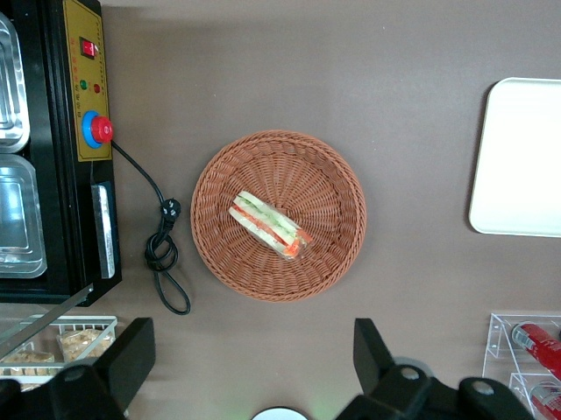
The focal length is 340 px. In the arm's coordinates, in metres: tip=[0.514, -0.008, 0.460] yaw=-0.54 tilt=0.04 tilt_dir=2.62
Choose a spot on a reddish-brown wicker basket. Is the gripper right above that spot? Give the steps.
Reddish-brown wicker basket: at (287, 168)
Spot straight below the gripper: (285, 202)
Error right in the picture: about 0.003 m
Error up in the picture: about 0.060 m
Picture right, in the arm's axes = (cos(yaw), sin(yaw)) = (cos(-0.54), sin(-0.54)) = (0.858, -0.514)
Picture up, in the arm's axes = (-sin(yaw), cos(yaw)) = (0.514, 0.858)
Move = error right * picture right + error up * picture up = 0.003 * (0.858, -0.514) + 0.060 * (0.514, 0.858) = (0.033, 0.050) m
Target = tip + move = (0.514, -0.008) + (0.033, 0.050) = (0.547, 0.042) m
Length of the move = sqrt(0.033^2 + 0.050^2) = 0.060 m
Lined up (within 0.02 m)? 0.060 >= 0.02, so no
